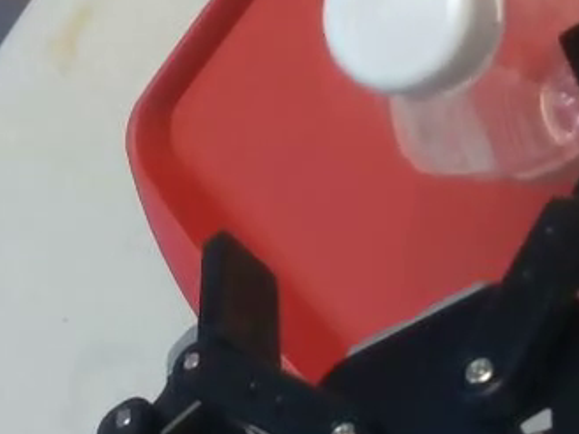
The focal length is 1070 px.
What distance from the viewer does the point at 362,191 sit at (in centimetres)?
46.4

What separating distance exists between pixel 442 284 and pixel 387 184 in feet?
0.160

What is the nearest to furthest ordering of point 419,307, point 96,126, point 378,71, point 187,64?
point 378,71
point 419,307
point 187,64
point 96,126

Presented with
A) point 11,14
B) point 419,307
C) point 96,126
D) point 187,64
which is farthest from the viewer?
point 11,14

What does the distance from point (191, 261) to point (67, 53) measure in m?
0.133

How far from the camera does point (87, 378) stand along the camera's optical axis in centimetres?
53.6

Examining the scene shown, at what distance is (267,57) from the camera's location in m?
0.482

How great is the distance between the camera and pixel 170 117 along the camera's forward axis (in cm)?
50.3

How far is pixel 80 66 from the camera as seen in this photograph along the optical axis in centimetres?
53.0

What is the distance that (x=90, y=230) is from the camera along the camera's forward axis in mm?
531

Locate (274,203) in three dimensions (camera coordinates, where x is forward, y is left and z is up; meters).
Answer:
(0.483, 0.007, 0.006)

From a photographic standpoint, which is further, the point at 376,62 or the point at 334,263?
the point at 334,263

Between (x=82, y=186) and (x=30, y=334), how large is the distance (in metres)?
0.084

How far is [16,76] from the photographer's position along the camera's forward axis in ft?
1.796

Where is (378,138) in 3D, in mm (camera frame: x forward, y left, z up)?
(461, -38, 33)

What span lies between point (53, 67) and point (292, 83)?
0.435 ft

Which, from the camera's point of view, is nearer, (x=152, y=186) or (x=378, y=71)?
(x=378, y=71)

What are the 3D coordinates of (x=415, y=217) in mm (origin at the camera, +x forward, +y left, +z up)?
(454, -53, 0)

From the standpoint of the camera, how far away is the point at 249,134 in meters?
0.487

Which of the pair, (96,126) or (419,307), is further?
(96,126)

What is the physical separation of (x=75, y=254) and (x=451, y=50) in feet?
1.188

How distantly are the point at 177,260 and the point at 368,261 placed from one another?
8.5cm

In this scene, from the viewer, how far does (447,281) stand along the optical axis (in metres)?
0.449
